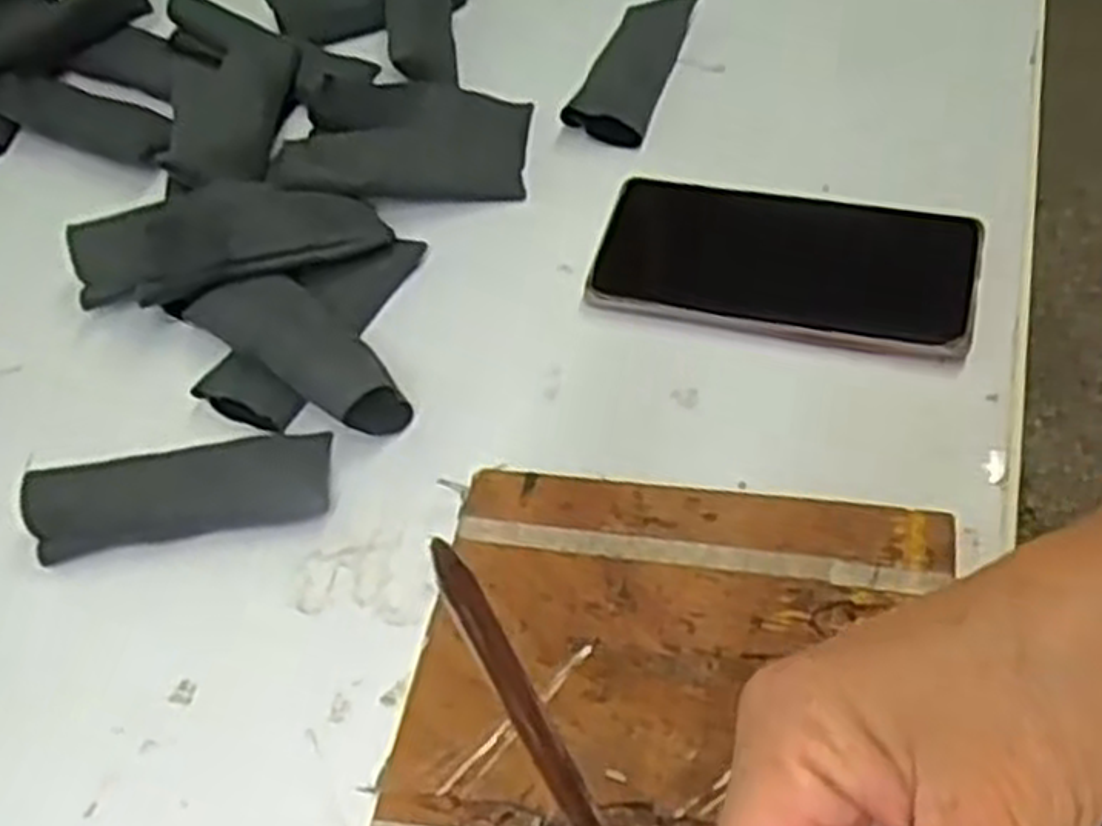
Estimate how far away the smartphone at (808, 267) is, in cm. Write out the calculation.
Opposite edges: (599, 245), (975, 290)
Actual size across the line of sight ~ 16.3 cm
Size in pixels = sqrt((975 - 599)**2 + (290 - 245)**2) = 379 px
Focal length ~ 1150 px
Distance from the camera = focal length * actual size / size in pixels = 1150 * 16.3 / 379 = 49.5 cm
